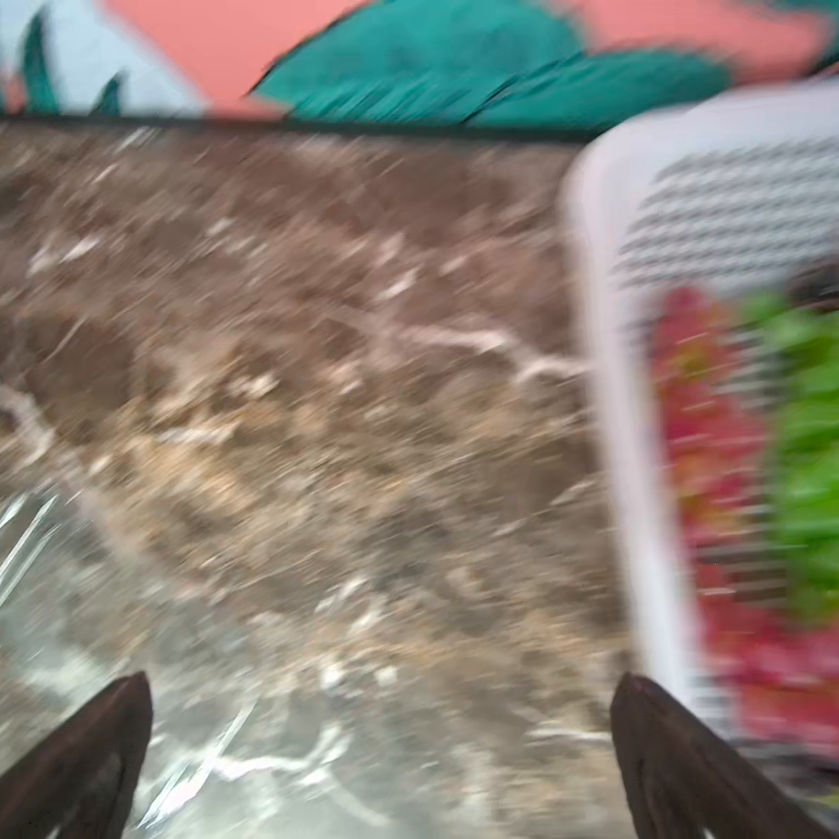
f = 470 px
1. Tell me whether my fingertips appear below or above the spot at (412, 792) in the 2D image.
above
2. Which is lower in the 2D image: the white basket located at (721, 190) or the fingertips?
the fingertips
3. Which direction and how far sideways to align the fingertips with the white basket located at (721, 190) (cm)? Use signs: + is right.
+16.0
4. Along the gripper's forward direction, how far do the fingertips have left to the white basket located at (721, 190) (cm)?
18.4
